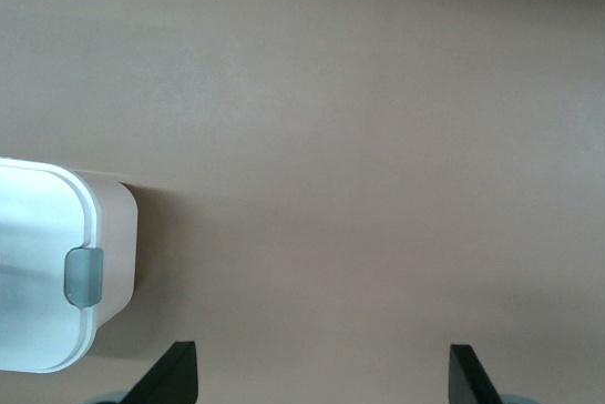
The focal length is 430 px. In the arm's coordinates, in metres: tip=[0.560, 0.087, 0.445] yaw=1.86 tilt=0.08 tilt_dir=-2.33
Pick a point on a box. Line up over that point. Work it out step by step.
Box: pixel (67, 224)
Spot straight below the gripper: (357, 226)
Offset right in the image ~ -0.312 m
Offset up in the image ~ 0.022 m
Image right, in the arm's axes = (cos(yaw), sin(yaw)) = (cos(1.86), sin(1.86)) = (-0.285, 0.958)
Image up, in the arm's axes = (-sin(yaw), cos(yaw)) = (-0.958, -0.285)
Move = offset right * image right + offset up * image up = -0.312 * (-0.285, 0.958) + 0.022 * (-0.958, -0.285) = (0.068, -0.305) m
Goal = tip + move = (0.560, 0.087) + (0.068, -0.305) = (0.628, -0.218) m
Length of the move = sqrt(0.068**2 + (-0.305)**2) = 0.312 m
Already lined up (within 0.02 m)? 0.312 >= 0.02, so no
